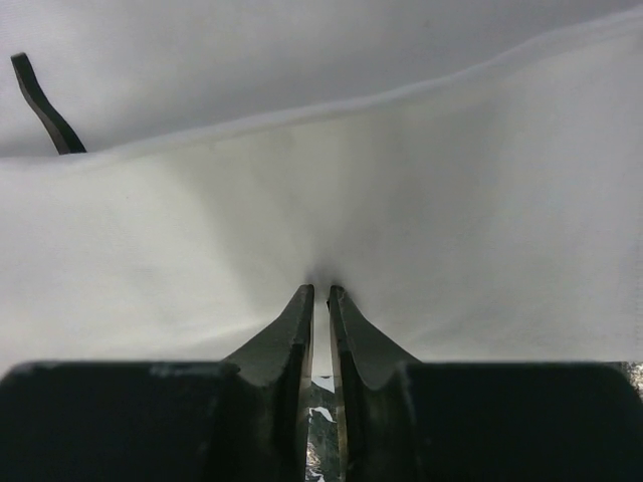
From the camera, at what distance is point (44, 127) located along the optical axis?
0.137 m

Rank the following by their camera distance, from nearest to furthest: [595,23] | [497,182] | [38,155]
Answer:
[595,23], [497,182], [38,155]

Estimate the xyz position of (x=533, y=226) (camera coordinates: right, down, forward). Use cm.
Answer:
(6.8, -0.6, 12.7)

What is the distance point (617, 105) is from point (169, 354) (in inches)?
7.40

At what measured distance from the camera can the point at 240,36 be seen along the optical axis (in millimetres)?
115

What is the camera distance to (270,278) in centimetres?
15.2

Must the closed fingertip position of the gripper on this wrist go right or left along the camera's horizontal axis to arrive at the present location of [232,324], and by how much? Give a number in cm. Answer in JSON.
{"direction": "left", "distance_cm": 3.7}

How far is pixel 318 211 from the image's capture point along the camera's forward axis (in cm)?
13.6

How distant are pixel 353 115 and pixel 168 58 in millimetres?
60

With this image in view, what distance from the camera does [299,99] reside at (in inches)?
4.74

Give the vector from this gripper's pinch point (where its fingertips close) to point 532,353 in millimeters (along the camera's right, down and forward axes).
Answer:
(81, 22, 0)

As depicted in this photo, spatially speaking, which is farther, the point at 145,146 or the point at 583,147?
the point at 145,146

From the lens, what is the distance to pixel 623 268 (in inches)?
5.04

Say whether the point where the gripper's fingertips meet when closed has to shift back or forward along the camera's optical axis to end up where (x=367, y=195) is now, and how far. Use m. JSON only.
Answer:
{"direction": "back", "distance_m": 0.018}

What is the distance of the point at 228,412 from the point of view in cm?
3.9

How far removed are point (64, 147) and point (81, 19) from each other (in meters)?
0.044

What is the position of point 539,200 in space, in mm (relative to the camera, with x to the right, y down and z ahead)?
(67, -14, 123)

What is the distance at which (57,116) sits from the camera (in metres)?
0.135

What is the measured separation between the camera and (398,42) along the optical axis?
109mm

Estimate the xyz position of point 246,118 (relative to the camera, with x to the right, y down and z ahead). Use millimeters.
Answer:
(-25, -40, 125)

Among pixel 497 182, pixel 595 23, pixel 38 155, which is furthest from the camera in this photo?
pixel 38 155

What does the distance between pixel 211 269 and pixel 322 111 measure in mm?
74

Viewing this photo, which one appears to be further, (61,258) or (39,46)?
(61,258)

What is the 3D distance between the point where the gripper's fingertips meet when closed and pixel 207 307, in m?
0.049

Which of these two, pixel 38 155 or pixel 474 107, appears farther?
pixel 38 155

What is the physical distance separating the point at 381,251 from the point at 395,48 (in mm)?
65

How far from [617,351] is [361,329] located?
0.107 metres
